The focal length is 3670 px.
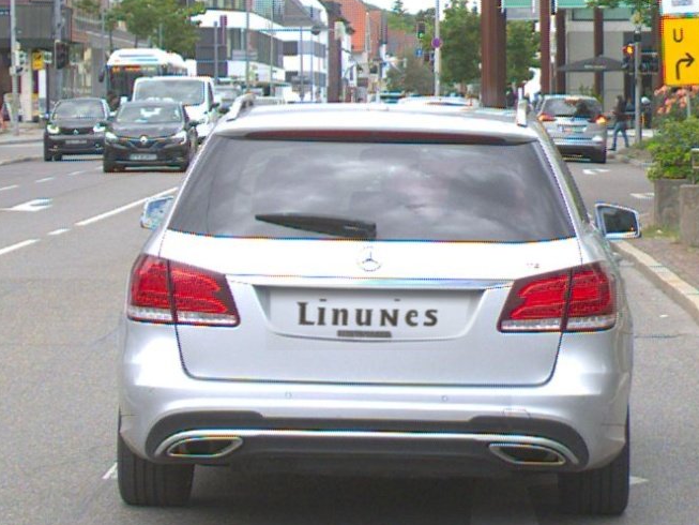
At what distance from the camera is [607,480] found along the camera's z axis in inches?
475

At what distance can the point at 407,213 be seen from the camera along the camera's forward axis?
39.8 ft

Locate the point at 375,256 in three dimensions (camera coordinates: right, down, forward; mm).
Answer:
(85, -18, 11993)

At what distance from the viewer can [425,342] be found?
38.9ft

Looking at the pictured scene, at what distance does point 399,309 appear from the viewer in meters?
12.0

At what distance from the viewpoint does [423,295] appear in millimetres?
11961

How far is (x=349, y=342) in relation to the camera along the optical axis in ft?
39.3

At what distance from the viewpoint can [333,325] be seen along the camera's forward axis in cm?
1206

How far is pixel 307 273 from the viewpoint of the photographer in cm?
1197

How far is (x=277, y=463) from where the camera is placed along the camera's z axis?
39.2 ft
